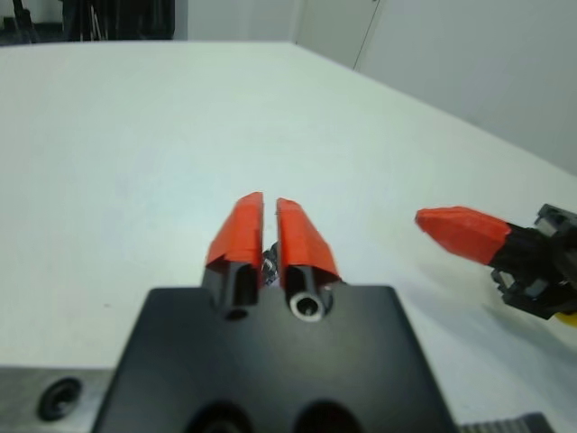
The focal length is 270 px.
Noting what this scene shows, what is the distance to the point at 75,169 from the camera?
237mm

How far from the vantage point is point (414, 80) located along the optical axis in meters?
0.730

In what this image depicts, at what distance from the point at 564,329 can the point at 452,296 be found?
10.8 centimetres

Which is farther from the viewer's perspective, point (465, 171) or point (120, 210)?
point (465, 171)

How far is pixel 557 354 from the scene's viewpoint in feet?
0.670

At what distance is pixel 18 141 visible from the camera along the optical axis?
0.247 m

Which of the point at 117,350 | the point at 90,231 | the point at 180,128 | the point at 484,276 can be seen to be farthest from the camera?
the point at 180,128

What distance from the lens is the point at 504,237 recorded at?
181mm

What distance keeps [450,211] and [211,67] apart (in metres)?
0.509

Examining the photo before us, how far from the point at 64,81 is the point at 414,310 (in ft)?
1.591

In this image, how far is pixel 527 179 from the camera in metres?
0.466

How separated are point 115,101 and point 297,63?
52.7cm

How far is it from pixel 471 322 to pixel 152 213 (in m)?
0.265

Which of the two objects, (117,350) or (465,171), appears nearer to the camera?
(117,350)

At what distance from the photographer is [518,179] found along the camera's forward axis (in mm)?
452

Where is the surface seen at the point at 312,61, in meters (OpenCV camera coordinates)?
(0.112, -0.464, 0.758)

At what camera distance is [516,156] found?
0.545 meters

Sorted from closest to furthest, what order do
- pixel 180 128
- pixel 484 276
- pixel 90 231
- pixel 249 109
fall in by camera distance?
pixel 90 231 < pixel 484 276 < pixel 180 128 < pixel 249 109

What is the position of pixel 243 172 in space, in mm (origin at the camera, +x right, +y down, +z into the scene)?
(-30, -59, 288)

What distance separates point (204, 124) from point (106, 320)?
267 millimetres

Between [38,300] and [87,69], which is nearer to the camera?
[38,300]

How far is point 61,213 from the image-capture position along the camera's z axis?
0.653 ft

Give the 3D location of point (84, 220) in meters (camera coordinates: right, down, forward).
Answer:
(-0.139, -0.005, 0.199)
